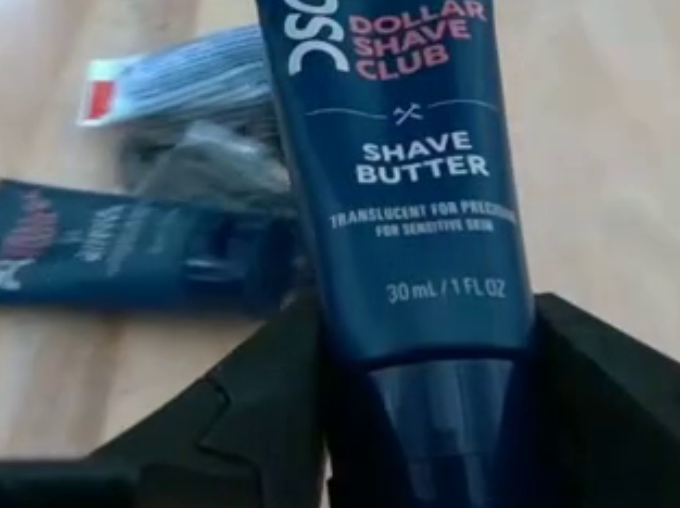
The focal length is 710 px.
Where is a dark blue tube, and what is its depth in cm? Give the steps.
Position in the image: (394, 129)
Edges: (310, 246), (519, 218)
Apparent size = √((519 − 310)² + (246 − 218)²) = 211 px
Actual size ≈ 2.8 cm
Distance = focal length × actual size / apparent size = 710 × 2.8 / 211 = 9.4 cm
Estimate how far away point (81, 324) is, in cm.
19.1
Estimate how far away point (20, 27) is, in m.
0.284
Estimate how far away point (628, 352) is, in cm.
8.1
